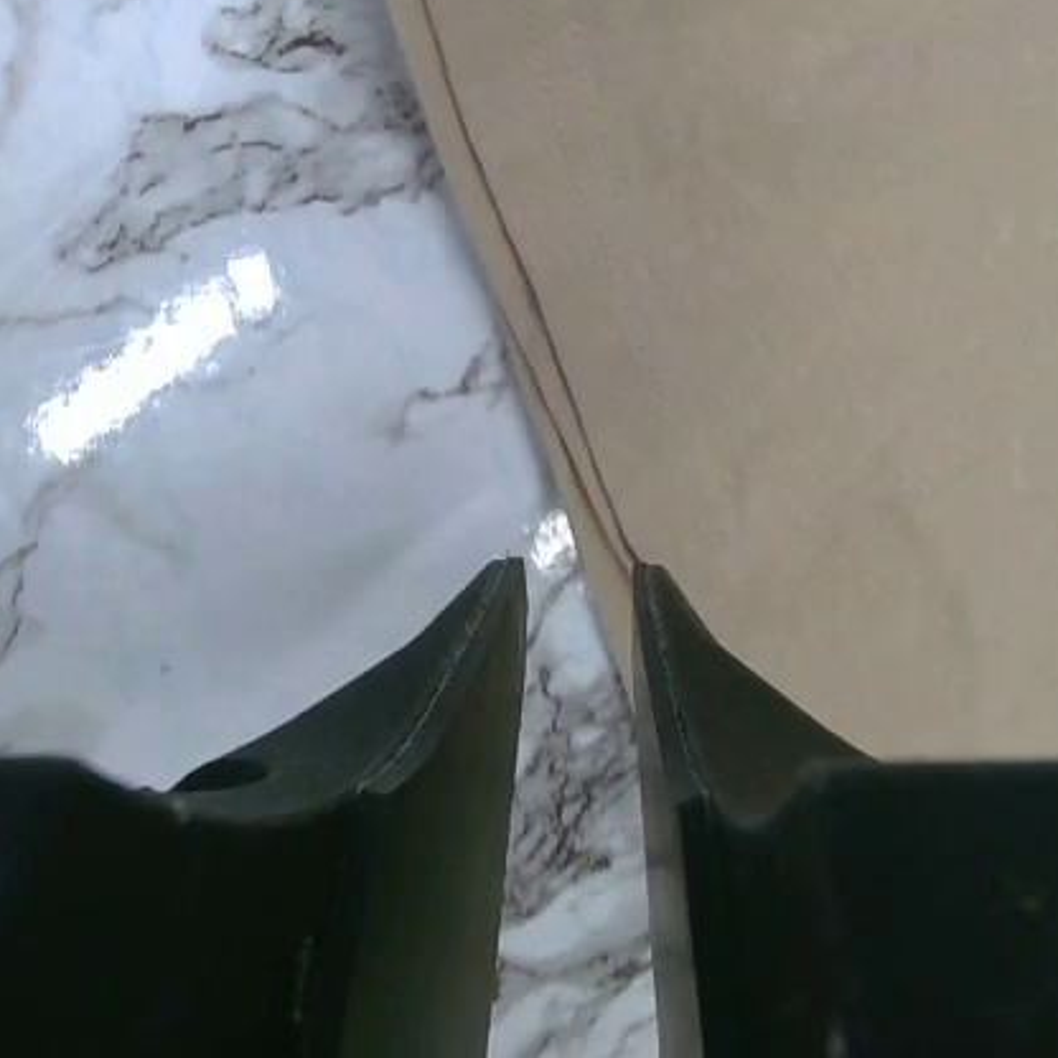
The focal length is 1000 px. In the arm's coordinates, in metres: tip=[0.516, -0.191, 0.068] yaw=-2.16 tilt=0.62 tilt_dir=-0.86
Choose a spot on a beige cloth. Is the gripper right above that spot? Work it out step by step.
Beige cloth: pixel (939, 194)
Where the gripper would land: (540, 500)
Gap right in the picture ≈ 0.074 m
Gap up in the picture ≈ 0.055 m
Picture right, in the arm's axes = (cos(yaw), sin(yaw)) = (cos(-2.16), sin(-2.16)) = (-0.556, -0.831)
Picture up, in the arm's axes = (-sin(yaw), cos(yaw)) = (0.831, -0.556)
Move = gap right × picture right + gap up × picture up = 0.074 × (-0.556, -0.831) + 0.055 × (0.831, -0.556) = (0.005, -0.092) m
Goal = tip + move = (0.516, -0.191) + (0.005, -0.092) = (0.521, -0.283) m
Distance to move = √(0.005² + (-0.092)²) = 0.092 m
Lined up (within 0.02 m)? 0.092 ≥ 0.02, so no
